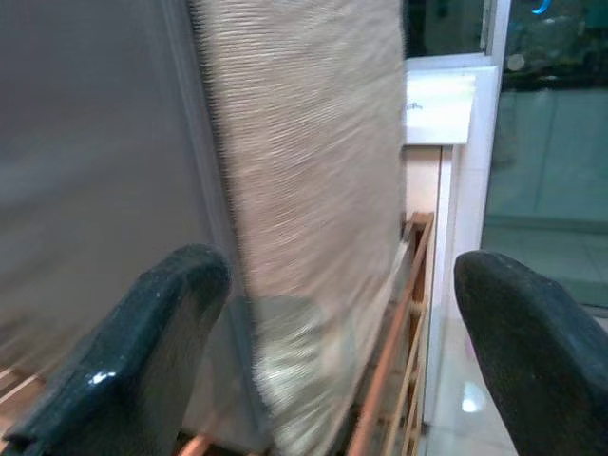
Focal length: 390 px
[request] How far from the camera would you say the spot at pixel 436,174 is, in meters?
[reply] 0.640 meters
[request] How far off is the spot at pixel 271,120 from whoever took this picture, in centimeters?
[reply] 16.7 centimeters
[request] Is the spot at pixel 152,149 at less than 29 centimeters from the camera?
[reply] yes
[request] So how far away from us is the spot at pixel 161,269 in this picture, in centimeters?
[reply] 7.9 centimeters
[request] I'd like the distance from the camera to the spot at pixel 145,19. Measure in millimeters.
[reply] 132 millimeters
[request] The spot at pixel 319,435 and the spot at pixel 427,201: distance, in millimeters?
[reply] 487 millimeters
